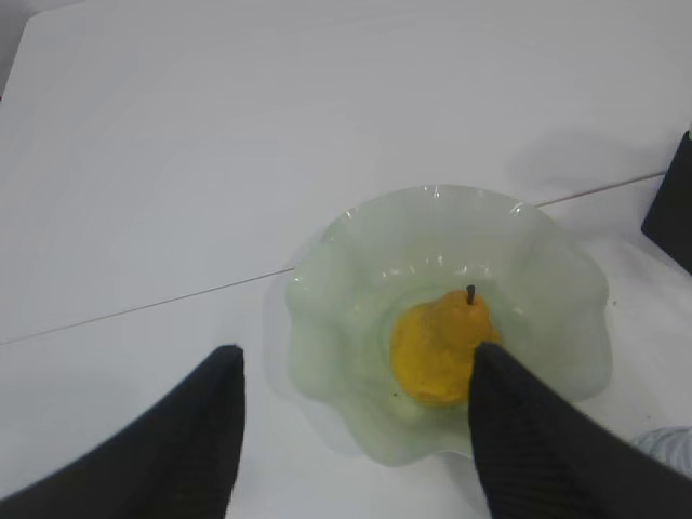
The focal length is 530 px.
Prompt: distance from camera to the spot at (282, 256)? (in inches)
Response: Around 18.8 in

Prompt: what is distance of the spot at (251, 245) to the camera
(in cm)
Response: Around 49.0 cm

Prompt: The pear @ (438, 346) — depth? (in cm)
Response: Around 32.8 cm

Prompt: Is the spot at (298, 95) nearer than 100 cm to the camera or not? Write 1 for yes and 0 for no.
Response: 1

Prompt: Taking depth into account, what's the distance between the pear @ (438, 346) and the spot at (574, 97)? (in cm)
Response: Around 36.0 cm

